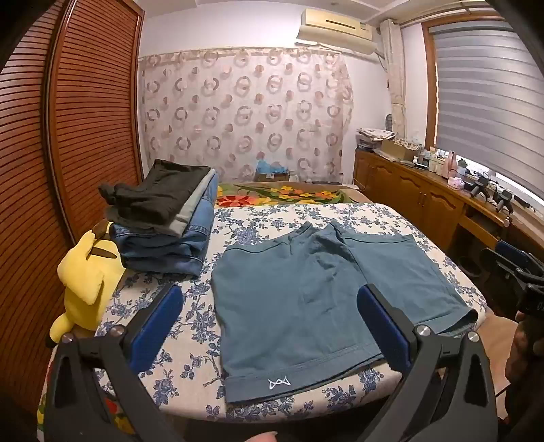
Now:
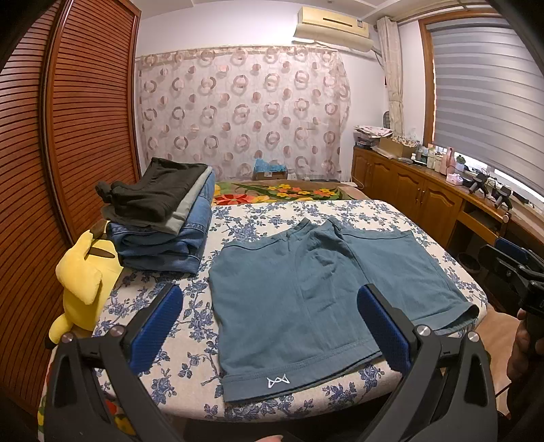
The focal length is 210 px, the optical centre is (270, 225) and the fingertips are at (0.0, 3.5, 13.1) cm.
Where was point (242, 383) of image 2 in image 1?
[244, 384]
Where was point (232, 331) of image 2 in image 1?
[234, 333]
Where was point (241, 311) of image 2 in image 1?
[243, 313]
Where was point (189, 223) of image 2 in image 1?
[192, 226]
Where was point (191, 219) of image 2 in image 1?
[194, 221]
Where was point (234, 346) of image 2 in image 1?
[236, 348]
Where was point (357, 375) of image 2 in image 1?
[356, 378]
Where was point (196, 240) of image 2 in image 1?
[198, 243]
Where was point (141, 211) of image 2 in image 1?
[144, 214]
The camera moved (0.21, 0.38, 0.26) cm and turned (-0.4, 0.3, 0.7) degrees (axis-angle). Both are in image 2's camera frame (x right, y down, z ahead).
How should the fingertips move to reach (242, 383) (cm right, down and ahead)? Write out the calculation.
Same point in image 1: (244, 384)
Lens distortion: too large to triangulate
Estimated depth ≈ 16.1 cm
Right of the camera ≈ -2.7 cm
Down from the camera ≈ 15.4 cm
From the fingertips = (right, down, depth) - fingertips = (-2.7, 15.4, 16.1) - (0.0, 3.5, 13.1) = (-2.7, 11.9, 3.0) cm
Between the fingers? no
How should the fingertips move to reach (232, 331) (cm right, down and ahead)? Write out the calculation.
Same point in image 1: (234, 333)
Lens distortion: too large to triangulate
Estimated depth ≈ 21.7 cm
Right of the camera ≈ -4.4 cm
Down from the camera ≈ 12.2 cm
From the fingertips = (right, down, depth) - fingertips = (-4.4, 12.2, 21.7) - (0.0, 3.5, 13.1) = (-4.4, 8.7, 8.6) cm
Between the fingers? no
